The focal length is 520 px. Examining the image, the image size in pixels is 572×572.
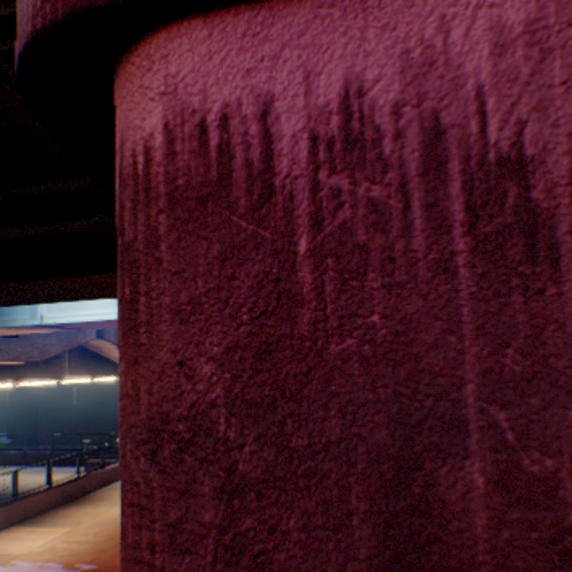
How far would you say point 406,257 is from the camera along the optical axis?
1.76 m

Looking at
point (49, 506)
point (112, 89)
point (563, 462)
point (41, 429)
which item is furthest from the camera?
point (41, 429)

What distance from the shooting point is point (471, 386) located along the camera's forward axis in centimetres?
166

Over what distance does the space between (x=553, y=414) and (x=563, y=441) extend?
0.28ft

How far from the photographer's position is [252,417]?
180 cm

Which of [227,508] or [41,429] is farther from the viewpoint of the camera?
[41,429]

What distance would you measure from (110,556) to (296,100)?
1950 centimetres

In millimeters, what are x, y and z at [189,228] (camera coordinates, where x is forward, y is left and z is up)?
(1964, 366, 212)

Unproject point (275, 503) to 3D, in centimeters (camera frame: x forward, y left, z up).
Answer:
(174, 4, -75)

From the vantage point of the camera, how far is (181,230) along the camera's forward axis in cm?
198

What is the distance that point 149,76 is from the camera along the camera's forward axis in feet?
6.99

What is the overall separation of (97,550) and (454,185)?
67.3ft

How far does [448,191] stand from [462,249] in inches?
8.0

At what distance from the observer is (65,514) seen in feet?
75.3

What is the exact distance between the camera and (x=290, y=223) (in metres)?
1.87

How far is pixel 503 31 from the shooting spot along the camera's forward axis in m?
1.80

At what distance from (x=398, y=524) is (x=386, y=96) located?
1.45m

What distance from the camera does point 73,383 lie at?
1906 inches

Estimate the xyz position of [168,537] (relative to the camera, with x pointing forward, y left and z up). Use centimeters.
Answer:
(183, 43, -92)

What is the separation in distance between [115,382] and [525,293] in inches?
1953

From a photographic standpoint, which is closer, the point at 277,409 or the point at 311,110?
the point at 277,409

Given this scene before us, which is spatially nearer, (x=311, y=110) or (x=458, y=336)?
(x=458, y=336)

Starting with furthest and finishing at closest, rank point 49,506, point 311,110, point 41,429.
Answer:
1. point 41,429
2. point 49,506
3. point 311,110
